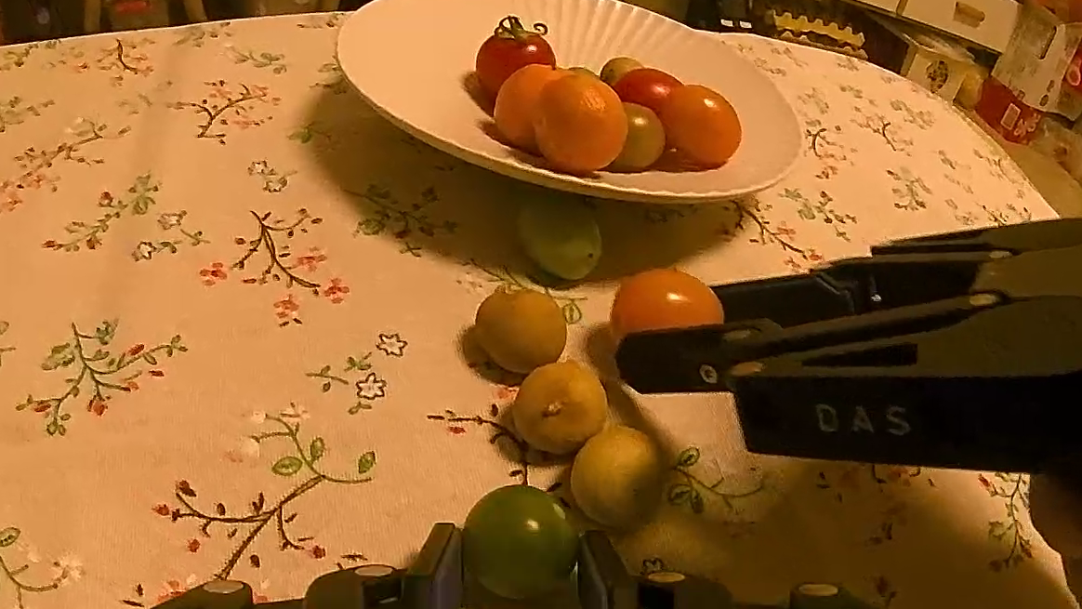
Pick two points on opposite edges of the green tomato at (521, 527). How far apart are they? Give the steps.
Physical size ≈ 2.7 cm
Opposite edges: (513, 600), (527, 485)
Size in the image = √((527 − 513)² + (600 − 485)²) = 116 px
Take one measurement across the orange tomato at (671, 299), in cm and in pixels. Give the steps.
Physical size ≈ 3.3 cm
Opposite edges: (611, 311), (712, 291)
Size in the image = √((712 − 611)² + (311 − 291)²) = 103 px
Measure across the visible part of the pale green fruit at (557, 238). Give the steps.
Physical size ≈ 2.9 cm
Opposite edges: (519, 238), (601, 238)
Size in the image = 601 − 519 = 82 px
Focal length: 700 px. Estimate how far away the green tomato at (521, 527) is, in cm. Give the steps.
Depth = focal length × physical size ÷ size in the image = 700 × 2.7 ÷ 116 = 16.3 cm
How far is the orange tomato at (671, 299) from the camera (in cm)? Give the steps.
Depth = focal length × physical size ÷ size in the image = 700 × 3.3 ÷ 103 = 22.4 cm
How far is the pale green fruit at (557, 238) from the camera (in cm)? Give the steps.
Depth = focal length × physical size ÷ size in the image = 700 × 2.9 ÷ 82 = 24.8 cm
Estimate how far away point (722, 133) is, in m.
0.26
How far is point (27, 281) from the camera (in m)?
0.20
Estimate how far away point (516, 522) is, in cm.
15.1
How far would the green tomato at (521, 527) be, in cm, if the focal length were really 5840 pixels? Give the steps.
Depth = focal length × physical size ÷ size in the image = 5840 × 2.7 ÷ 116 = 135.9 cm
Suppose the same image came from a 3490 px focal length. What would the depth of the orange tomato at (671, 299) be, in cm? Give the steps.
Depth = focal length × physical size ÷ size in the image = 3490 × 3.3 ÷ 103 = 111.8 cm
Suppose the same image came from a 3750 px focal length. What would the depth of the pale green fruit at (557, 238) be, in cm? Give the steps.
Depth = focal length × physical size ÷ size in the image = 3750 × 2.9 ÷ 82 = 132.6 cm
